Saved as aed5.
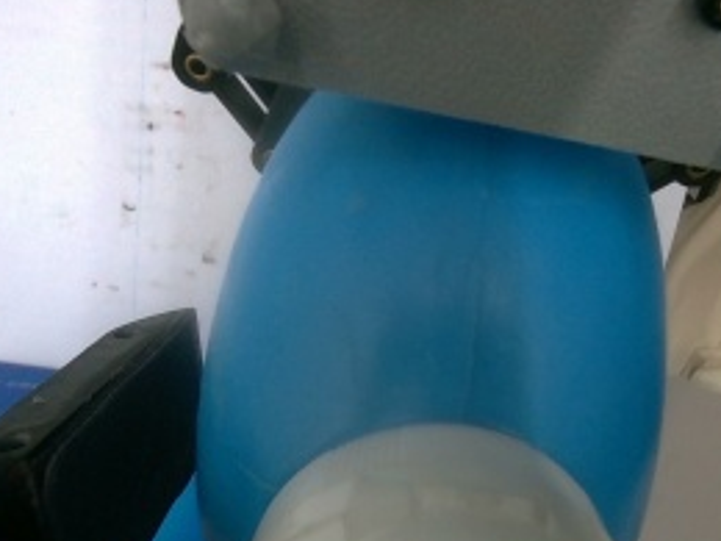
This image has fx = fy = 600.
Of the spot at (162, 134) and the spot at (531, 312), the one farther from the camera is the spot at (162, 134).
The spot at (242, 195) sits 34 cm from the camera.
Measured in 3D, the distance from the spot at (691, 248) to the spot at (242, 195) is 37 cm.
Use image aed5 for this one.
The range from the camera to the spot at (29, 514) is 6 cm.
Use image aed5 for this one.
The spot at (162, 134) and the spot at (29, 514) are 30 cm apart.
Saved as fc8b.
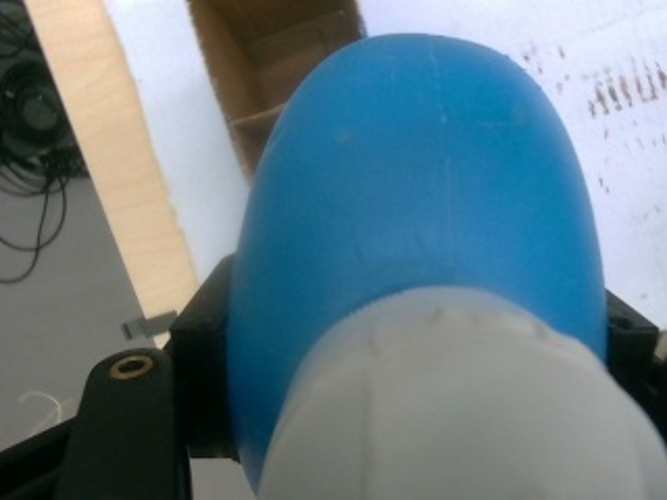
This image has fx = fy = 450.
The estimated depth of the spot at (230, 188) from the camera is 47 cm.
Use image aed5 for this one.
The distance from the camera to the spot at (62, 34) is 33 cm.
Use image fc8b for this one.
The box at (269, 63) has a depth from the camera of 44 cm.
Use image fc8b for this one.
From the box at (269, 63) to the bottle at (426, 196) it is 40 cm.
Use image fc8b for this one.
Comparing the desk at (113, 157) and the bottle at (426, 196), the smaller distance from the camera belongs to the bottle.
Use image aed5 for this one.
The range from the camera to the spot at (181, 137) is 34 cm.
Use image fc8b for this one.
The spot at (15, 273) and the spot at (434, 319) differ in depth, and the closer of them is the spot at (434, 319).
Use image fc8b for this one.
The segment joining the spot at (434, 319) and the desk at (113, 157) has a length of 51 cm.
